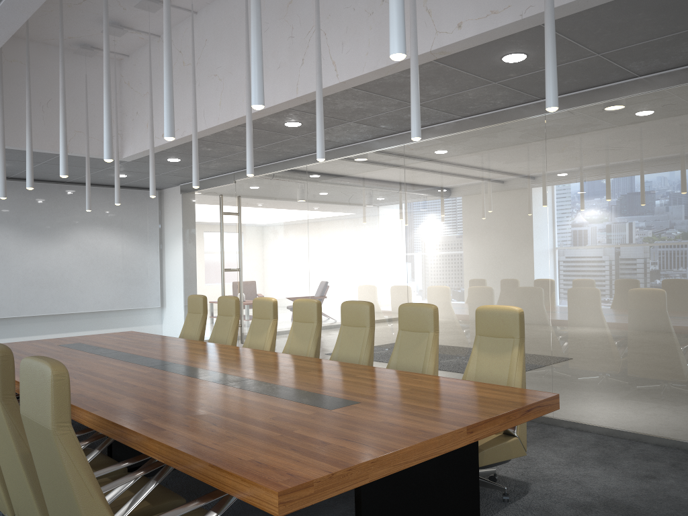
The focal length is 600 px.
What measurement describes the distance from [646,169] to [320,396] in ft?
12.8

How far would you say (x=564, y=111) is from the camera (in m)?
6.28

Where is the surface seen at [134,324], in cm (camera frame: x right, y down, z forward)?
(-441, 140, 1250)

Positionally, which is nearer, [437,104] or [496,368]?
[496,368]

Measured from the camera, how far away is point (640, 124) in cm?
572

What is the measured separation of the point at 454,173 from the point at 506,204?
834mm

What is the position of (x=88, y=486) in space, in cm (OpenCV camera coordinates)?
(-103, 92, 240)

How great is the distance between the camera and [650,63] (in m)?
5.31

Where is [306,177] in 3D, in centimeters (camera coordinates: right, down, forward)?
(-58, -127, 933)

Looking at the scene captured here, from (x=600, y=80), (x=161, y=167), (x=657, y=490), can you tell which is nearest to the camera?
(x=657, y=490)

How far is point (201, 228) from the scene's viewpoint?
11.6 metres

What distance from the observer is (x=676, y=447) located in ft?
18.1

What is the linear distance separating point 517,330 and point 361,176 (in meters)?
4.20

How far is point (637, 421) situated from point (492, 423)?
126 inches

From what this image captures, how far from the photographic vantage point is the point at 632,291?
5.79m

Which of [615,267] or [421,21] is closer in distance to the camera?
[421,21]

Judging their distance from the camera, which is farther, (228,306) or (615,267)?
(228,306)

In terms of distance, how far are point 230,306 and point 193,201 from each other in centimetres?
479

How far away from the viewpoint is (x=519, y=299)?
6676 millimetres

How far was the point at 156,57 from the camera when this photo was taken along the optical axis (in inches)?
326

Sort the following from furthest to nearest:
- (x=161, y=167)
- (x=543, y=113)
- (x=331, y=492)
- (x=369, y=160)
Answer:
(x=161, y=167), (x=369, y=160), (x=543, y=113), (x=331, y=492)

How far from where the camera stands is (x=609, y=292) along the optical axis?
5.95 m

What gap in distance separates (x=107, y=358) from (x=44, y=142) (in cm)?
403
